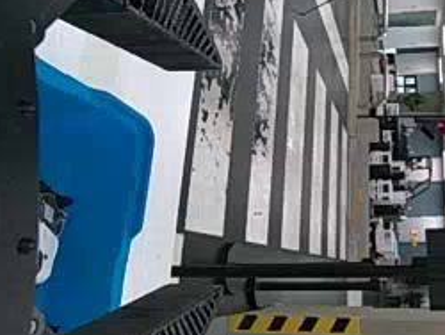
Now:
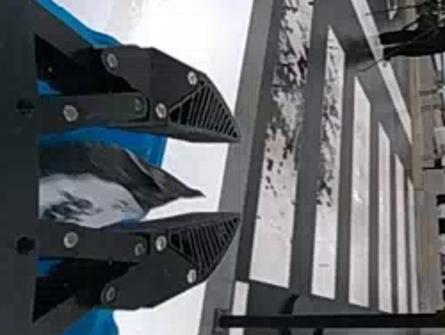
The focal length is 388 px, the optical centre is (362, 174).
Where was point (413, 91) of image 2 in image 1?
[353, 38]
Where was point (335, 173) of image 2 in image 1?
[271, 123]
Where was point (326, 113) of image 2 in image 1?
[263, 60]
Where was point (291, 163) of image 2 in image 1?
[226, 113]
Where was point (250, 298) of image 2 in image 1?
[185, 248]
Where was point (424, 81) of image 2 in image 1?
[365, 26]
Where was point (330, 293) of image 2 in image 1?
[263, 239]
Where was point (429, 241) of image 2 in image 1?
[360, 186]
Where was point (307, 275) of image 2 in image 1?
[241, 223]
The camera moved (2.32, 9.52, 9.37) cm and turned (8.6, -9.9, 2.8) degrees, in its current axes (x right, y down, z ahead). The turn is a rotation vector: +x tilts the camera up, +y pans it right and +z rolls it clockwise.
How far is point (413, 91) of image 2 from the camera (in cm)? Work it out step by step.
Match in image 1: (353, 38)
Lens distortion: small
Without the rotation = (353, 38) rotated by (-8.6, 9.9, -2.8) degrees = (415, 99)
Parallax in y = 99 - 91 = 8 px, too small to triangulate
Depth by eye ~ 742.0 cm
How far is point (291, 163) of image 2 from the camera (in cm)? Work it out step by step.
Match in image 1: (226, 113)
Lens distortion: small
Without the rotation = (226, 113) rotated by (-8.6, 9.9, -2.8) degrees = (298, 178)
Parallax in y = 178 - 163 = 15 px
Pixels from centre = 178 - 174 = 4 px
Depth = (focal length * move down - pixels from centre * move ahead) / parallax = (388 * 9.52 - 4 * 9.37) / 15 = (3693.76 - 37.48) / 15 = 3656.28 / 15 = 243.8 cm
